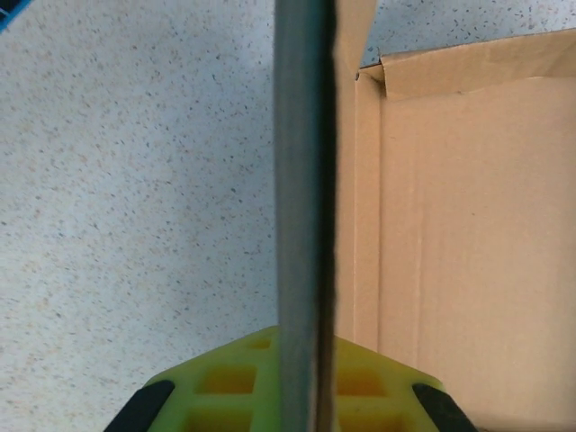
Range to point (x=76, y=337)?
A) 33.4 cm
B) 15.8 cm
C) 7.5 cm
A
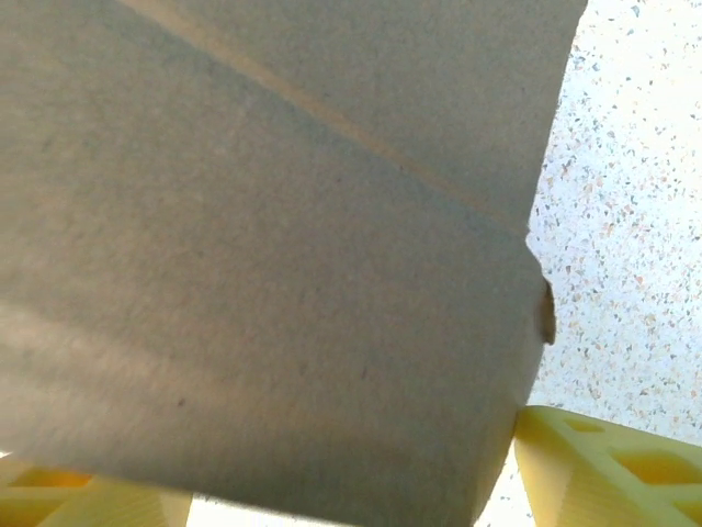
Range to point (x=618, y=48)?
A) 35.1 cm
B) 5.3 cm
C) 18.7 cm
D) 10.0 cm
C
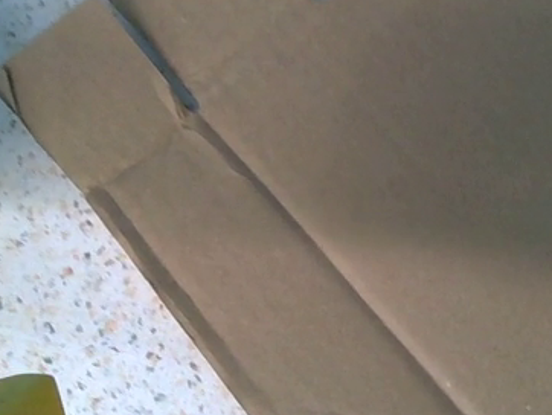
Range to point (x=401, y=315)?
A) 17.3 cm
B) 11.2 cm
A
